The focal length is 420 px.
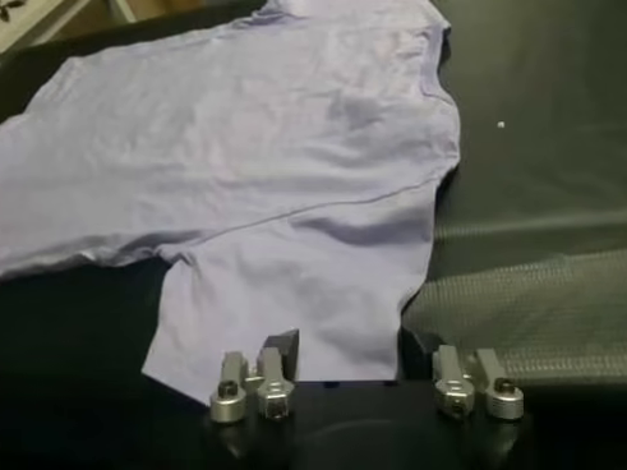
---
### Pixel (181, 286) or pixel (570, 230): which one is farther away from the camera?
Pixel (181, 286) is the farther one.

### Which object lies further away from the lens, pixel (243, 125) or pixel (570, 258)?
Farther: pixel (243, 125)

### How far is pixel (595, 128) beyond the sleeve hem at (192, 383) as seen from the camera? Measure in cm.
About 4.7 cm.

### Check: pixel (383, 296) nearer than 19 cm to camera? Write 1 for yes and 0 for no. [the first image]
0

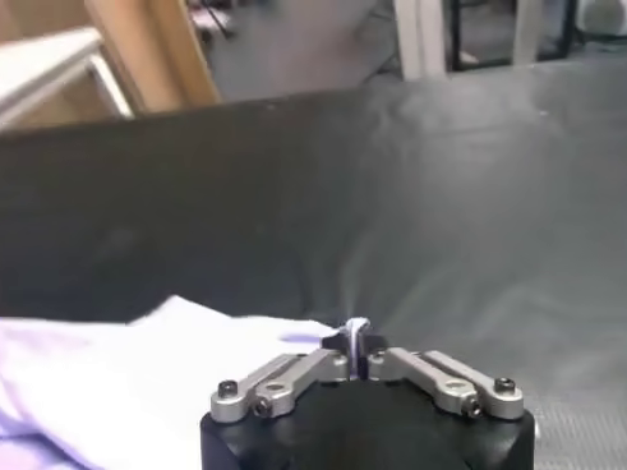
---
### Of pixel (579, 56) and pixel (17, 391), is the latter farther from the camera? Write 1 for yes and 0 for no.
0

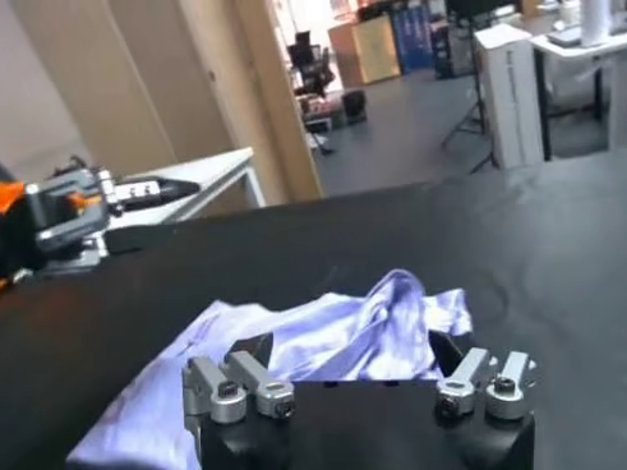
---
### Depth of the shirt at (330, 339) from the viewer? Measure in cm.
Around 35.2 cm.

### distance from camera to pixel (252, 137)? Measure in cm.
It's roughly 233.4 cm from the lens.

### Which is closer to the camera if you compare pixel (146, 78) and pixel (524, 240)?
Should be pixel (524, 240).

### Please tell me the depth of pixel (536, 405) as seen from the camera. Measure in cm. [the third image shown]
The depth is 26.6 cm.

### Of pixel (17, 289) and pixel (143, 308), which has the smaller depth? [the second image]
Closer: pixel (143, 308)

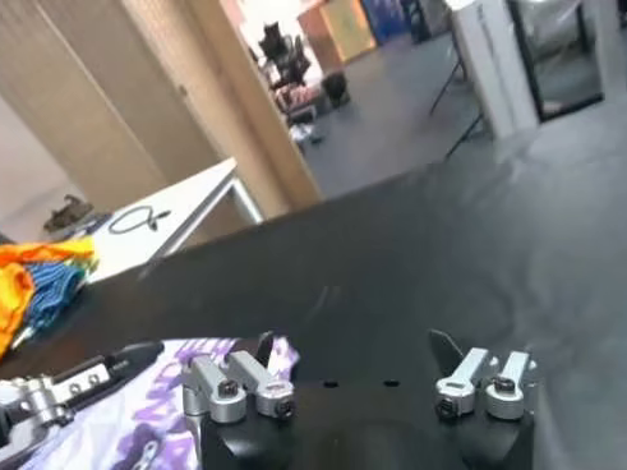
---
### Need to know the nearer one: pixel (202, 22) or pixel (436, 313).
Pretty sure it's pixel (436, 313).

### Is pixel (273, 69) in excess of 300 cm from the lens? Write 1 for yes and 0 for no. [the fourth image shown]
1

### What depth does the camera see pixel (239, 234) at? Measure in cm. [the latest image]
Around 74.4 cm.

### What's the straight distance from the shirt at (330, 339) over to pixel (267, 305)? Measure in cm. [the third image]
Best guess: 15.0 cm.

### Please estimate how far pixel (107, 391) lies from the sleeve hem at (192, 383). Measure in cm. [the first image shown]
Best guess: 6.5 cm.

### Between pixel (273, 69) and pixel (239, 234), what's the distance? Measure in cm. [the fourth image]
~593.3 cm

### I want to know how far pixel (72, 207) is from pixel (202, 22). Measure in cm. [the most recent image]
My estimate is 208.0 cm.

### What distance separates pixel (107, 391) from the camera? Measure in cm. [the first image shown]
I'd say 26.9 cm.

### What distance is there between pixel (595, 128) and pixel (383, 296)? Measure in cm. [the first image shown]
Approximately 20.5 cm.

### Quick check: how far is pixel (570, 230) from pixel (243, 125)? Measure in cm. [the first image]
The distance is about 29.1 cm.

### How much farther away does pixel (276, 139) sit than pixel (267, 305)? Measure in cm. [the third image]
Approximately 207.9 cm.

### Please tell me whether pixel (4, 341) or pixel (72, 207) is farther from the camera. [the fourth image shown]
It's pixel (72, 207).

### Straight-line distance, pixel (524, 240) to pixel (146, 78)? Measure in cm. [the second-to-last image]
Roughly 230.5 cm.

